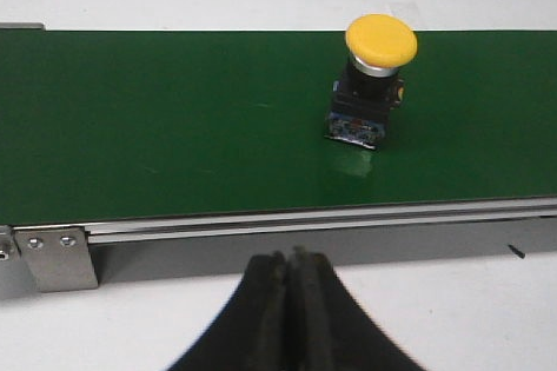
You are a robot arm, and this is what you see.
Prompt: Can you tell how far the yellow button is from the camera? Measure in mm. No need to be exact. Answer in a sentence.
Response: From the viewpoint of this photo, the yellow button is 302 mm away.

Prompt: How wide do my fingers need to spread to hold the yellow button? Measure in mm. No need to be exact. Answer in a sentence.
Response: The width of the yellow button is 37 mm.

